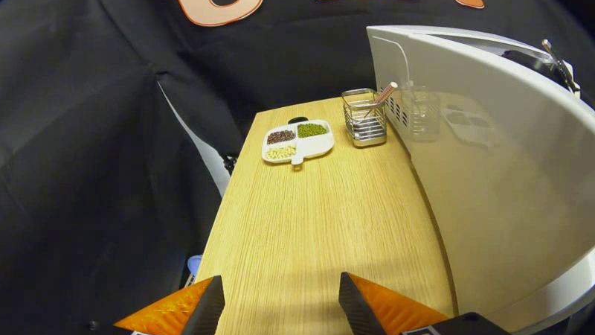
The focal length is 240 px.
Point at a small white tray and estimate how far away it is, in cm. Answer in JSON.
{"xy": [314, 145], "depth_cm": 51.2}
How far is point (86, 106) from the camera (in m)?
0.464
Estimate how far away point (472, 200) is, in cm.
17.9
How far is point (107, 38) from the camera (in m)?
0.496
